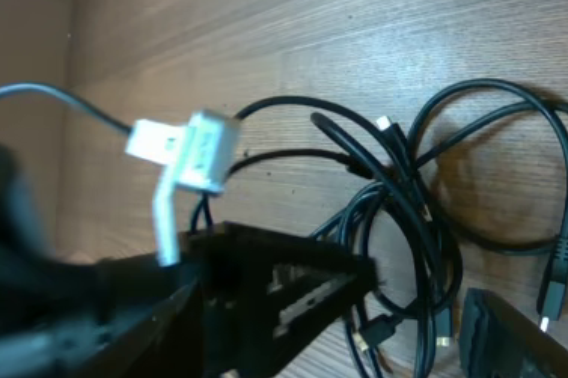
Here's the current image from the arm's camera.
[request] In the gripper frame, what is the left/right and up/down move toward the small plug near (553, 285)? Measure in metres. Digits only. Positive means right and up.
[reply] +0.109, -0.104
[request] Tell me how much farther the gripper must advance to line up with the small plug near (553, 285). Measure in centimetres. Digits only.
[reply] 12.5
